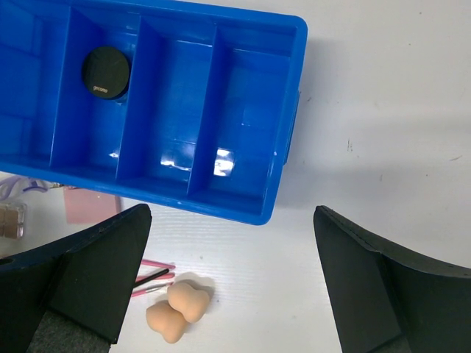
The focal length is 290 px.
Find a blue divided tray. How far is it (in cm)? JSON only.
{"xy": [283, 140], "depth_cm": 27.3}
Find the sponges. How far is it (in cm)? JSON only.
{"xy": [177, 310], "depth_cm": 36.4}
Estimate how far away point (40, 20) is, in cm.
36.3
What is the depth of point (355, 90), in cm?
33.9
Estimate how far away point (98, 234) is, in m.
0.10
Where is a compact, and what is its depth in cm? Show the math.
Position in the image: (106, 71)
Opposite edges: (105, 45), (105, 99)
Apparent span = 99 - 45 = 54 px
True span ≈ 6.3 cm
Distance from the camera = focal length × true span / apparent span = 290 × 6.3 / 54 = 33.8 cm
